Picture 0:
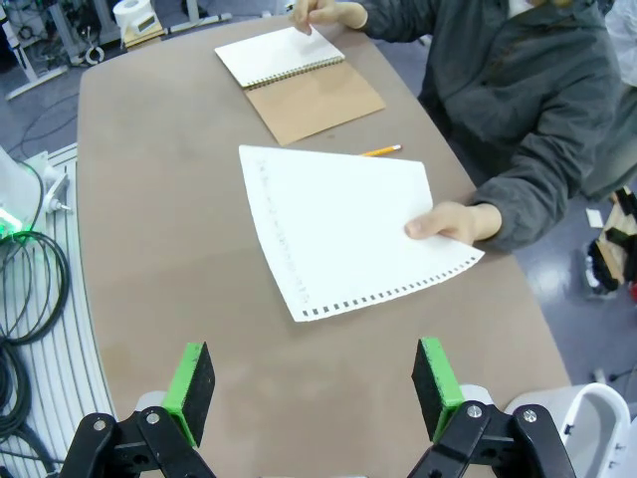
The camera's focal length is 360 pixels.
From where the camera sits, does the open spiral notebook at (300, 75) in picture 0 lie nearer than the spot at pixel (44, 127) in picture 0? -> yes
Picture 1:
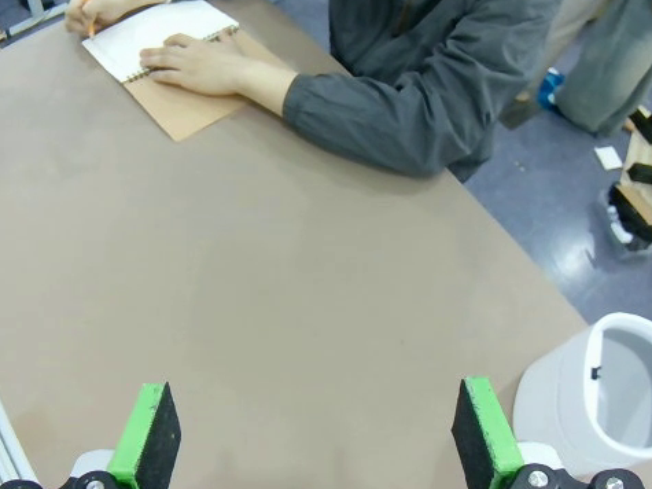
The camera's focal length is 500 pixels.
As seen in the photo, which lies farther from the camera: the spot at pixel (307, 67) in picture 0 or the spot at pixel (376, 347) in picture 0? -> the spot at pixel (307, 67) in picture 0
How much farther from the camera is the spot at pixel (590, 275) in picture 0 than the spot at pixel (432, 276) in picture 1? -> 87.0 centimeters
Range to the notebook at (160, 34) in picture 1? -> about 69.1 centimeters
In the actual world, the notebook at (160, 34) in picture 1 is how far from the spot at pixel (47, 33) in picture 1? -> about 20.8 centimeters
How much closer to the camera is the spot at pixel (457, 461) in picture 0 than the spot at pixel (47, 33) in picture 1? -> 61.3 centimeters
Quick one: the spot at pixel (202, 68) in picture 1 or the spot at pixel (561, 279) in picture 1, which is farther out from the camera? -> the spot at pixel (561, 279) in picture 1
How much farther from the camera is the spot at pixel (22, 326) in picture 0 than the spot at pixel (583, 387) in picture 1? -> 13.7 centimeters
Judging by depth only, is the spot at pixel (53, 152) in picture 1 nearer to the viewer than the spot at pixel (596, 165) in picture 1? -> yes
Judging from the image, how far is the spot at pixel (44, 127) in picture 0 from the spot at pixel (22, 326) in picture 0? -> about 176.2 centimeters
